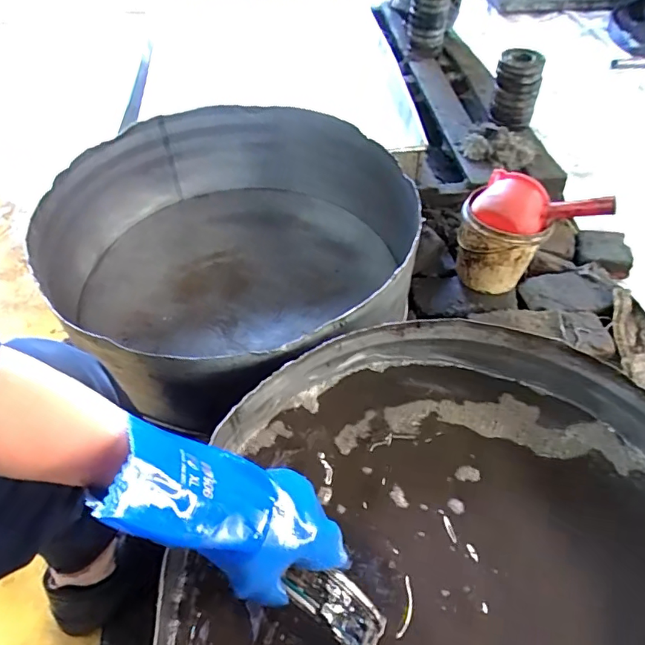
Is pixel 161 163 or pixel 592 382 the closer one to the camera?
pixel 592 382

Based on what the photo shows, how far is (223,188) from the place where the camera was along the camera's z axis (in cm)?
92.1

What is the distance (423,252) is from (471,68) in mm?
467

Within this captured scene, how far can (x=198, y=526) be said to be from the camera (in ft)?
1.06

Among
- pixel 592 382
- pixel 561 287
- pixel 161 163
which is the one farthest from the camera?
pixel 561 287

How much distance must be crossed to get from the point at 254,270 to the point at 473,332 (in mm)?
414

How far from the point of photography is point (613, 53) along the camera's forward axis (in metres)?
1.35

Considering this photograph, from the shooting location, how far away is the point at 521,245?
0.86 m

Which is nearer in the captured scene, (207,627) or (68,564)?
(207,627)

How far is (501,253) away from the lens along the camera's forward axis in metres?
0.88

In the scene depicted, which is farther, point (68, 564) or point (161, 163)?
point (161, 163)

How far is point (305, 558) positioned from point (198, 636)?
148 millimetres

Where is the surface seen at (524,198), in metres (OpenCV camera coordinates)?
(0.356, -0.218, 0.846)

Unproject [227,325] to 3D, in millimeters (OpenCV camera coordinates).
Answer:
(-154, 4, 779)

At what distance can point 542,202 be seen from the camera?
0.85m

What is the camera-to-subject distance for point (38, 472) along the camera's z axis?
34.0 centimetres

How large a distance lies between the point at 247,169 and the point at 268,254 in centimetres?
17.4

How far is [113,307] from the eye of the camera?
77.9 cm

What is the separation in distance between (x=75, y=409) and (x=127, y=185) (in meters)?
0.61

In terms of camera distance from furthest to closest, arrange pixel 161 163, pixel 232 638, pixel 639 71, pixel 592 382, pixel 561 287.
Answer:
pixel 639 71 > pixel 561 287 > pixel 161 163 > pixel 592 382 > pixel 232 638

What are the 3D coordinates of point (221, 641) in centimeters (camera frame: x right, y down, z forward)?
(-9.0, 28.7, 43.0)

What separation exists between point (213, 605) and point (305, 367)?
0.25 m

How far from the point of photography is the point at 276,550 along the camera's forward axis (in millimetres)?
361
